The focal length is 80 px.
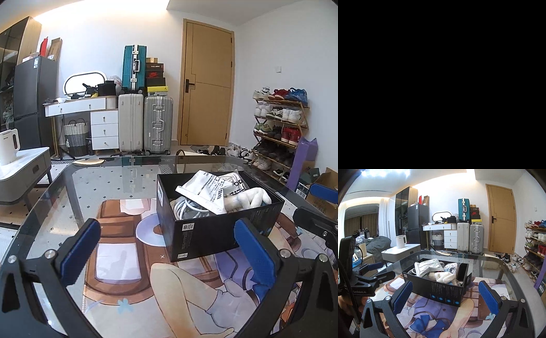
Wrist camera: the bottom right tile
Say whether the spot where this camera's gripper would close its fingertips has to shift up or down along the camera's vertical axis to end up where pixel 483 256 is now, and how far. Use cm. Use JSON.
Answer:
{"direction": "up", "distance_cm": 5.3}

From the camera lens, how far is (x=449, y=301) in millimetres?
181

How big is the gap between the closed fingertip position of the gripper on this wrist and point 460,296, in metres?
0.065

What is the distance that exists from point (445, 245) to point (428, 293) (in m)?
1.951

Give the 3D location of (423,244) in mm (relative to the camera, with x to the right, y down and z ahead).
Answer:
(-683, -461, 2358)

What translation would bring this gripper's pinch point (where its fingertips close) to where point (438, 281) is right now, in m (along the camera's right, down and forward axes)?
(-0.019, 0.016, 0.051)

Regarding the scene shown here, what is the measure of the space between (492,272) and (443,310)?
303 mm

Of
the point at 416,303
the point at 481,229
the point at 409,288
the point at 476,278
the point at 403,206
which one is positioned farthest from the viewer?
the point at 403,206

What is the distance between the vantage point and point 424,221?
2229 mm

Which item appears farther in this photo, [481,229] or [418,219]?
[418,219]

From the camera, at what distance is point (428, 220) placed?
238.1 centimetres

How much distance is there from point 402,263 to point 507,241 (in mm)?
2582

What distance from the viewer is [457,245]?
1974mm

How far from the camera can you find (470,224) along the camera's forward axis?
1.736 meters

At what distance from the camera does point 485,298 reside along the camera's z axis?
8.0cm

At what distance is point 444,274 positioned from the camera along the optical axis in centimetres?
18.7

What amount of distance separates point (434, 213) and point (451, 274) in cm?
252.1

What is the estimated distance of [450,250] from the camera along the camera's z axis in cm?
212.9

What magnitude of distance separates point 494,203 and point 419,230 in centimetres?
236.2

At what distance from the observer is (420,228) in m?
2.124

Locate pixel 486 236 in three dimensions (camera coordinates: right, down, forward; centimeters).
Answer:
(115.7, -64.0, 203.7)

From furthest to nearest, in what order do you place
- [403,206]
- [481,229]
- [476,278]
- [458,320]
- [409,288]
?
[403,206], [481,229], [476,278], [458,320], [409,288]

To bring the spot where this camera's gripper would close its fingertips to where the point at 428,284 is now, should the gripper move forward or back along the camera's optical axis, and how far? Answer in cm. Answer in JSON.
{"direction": "forward", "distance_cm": 5.3}

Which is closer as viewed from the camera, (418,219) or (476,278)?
(476,278)

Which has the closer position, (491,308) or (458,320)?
(491,308)

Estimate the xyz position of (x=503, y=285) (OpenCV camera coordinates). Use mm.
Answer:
(220, 100, 233)

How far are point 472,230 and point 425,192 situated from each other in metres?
2.195
